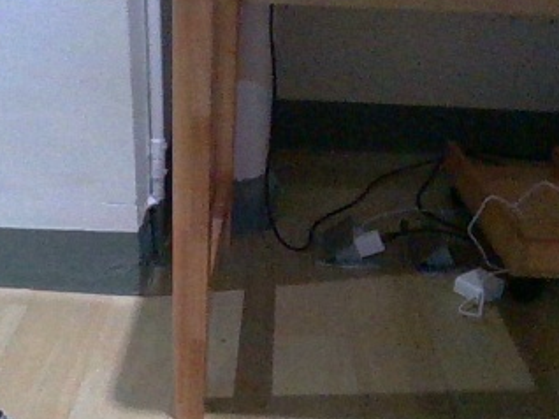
- the surface at (111, 139) ↔ the surface at (361, 279) distance: 18 in
- the surface at (111, 217) range from camera: 45 in
- the surface at (206, 102) camera distance: 27 in
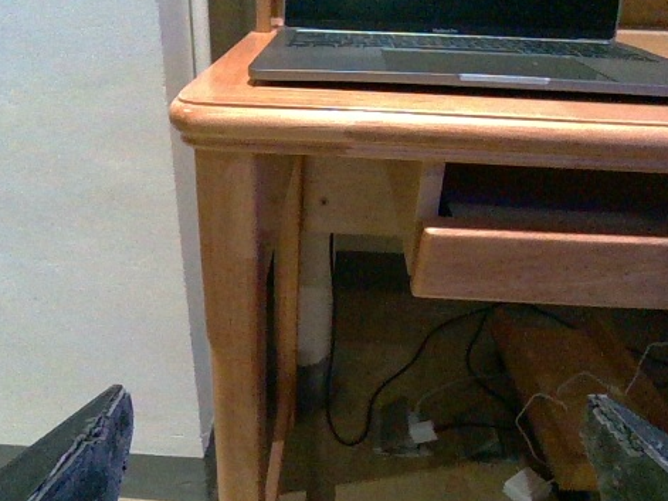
- the surface at (400, 467) ↔ the surface at (419, 426) distance: 4 in
- the desk leg seen at (237, 386) range from camera: 16 in
- the surface at (210, 342) camera distance: 16 in
